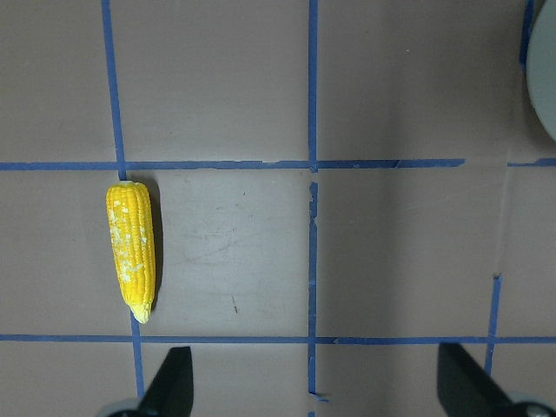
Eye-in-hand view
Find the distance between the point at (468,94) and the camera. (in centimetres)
about 46.9 centimetres
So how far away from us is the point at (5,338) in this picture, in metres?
about 0.551 metres
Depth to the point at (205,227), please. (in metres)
about 0.511 metres
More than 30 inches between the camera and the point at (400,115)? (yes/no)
no
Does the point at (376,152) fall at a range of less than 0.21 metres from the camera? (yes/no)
no
